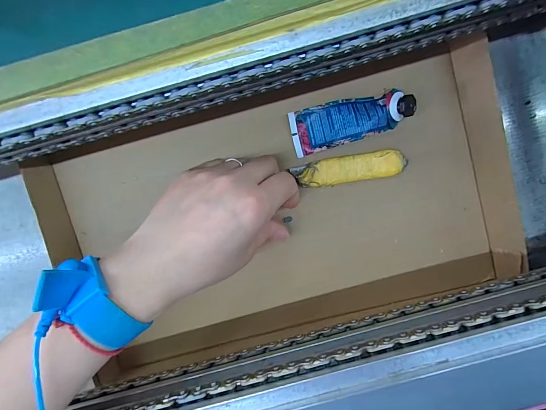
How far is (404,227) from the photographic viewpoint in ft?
0.891

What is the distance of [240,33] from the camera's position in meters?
0.145

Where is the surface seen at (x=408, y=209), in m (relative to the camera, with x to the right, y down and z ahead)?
(0.118, 0.004, 0.270)

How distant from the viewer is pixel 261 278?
27.3 centimetres

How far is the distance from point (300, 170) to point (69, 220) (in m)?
0.203

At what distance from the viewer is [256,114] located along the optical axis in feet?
1.254

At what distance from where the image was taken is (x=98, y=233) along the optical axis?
0.909 feet

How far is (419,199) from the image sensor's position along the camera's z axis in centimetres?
26.8

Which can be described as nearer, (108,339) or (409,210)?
(108,339)

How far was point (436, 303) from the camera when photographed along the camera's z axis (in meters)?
0.206

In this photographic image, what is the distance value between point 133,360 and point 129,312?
146 millimetres

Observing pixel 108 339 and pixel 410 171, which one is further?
pixel 410 171

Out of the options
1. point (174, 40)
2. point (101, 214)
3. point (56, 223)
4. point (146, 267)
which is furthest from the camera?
point (101, 214)

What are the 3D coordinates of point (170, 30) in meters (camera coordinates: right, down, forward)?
(-0.048, -0.082, 0.145)

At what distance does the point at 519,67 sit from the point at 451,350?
245 mm

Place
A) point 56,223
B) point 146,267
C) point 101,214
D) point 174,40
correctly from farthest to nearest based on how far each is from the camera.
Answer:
point 101,214, point 56,223, point 146,267, point 174,40

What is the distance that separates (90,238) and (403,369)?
0.261 m

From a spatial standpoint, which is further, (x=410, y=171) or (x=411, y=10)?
(x=410, y=171)

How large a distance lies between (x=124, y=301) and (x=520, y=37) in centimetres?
36.3

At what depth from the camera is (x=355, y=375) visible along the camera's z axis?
0.171m

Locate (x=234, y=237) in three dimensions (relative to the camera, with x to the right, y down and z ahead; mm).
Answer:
(-23, 19, 185)

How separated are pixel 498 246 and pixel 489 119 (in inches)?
4.12

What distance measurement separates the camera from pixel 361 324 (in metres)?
0.207
